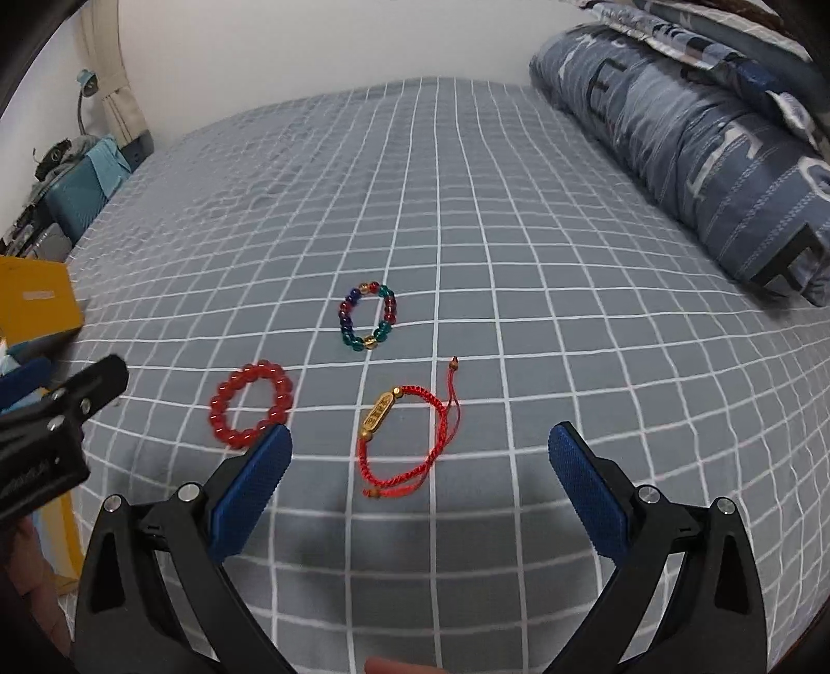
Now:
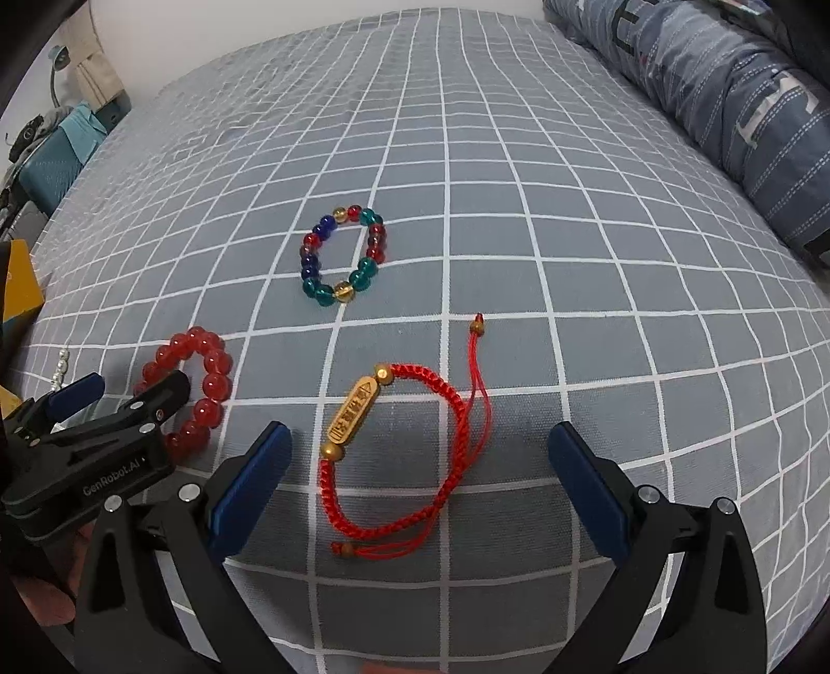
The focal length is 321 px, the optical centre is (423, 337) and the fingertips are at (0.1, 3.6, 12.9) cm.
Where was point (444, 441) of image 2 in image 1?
[432, 430]
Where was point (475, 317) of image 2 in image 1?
[452, 358]
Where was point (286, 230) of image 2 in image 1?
[325, 297]
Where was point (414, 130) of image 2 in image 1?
[415, 215]
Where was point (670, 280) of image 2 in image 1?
[598, 328]
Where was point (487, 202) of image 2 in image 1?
[466, 280]
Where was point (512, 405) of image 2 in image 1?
[473, 409]
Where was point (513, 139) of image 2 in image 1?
[490, 222]
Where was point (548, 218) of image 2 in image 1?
[508, 290]
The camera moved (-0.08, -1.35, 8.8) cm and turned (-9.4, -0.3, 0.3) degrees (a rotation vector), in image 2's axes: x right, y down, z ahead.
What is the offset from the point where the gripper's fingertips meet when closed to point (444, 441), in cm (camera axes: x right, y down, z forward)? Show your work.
Match in image 1: (432, 430)
Lens distortion: small
With the camera's turn undone = (432, 430) rotated by (9.4, 0.3, -0.3) degrees = (434, 375)
Shift in y = 375 − 441 = -66 px
Pixels from centre = 375 − 337 = 38 px
Depth = (focal length × move down − pixels from centre × move ahead) ÷ shift = (321 × (-1.35) − 38 × 8.8) ÷ (-66) = (-433.35 − 334.4) ÷ (-66) = -767.75 ÷ (-66) = 11.6 cm
Right of the camera = (x − centre x) × depth ÷ focal length = (444 − 423) × 11.6 ÷ 321 = 0.8 cm
Down from the camera = (y − centre y) × depth ÷ focal length = (441 − 337) × 11.6 ÷ 321 = 3.8 cm
Offset = (right, down, depth) − fingertips = (0.8, 3.8, 11.6) − (0.1, 3.6, 12.9) = (0.7, 0.2, -1.3) cm
If I closed now, would that point be between the fingertips? yes
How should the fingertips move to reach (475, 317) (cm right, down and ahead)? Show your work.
Match in image 1: (452, 358)
Lens distortion: too large to triangulate
Estimated depth ≈ 14.2 cm
Right of the camera = (x − centre x) × depth ÷ focal length = (475 − 423) × 14.2 ÷ 321 = 2.3 cm
Down from the camera = (y − centre y) × depth ÷ focal length = (317 − 337) × 14.2 ÷ 321 = -0.9 cm
Offset = (right, down, depth) − fingertips = (2.3, -0.9, 14.2) − (0.1, 3.6, 12.9) = (2.2, -4.5, 1.3) cm
If I closed now, would that point be between the fingertips? no
